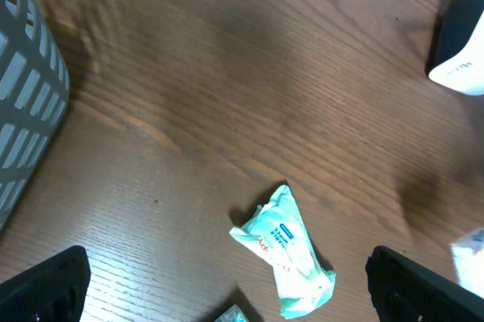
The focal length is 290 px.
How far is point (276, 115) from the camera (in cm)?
32.1
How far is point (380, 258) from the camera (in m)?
0.086
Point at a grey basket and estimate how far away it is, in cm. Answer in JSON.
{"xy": [3, 79], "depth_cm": 13.4}
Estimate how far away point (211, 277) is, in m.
0.296
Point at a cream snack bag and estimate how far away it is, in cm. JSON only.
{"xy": [273, 235], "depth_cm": 27.5}
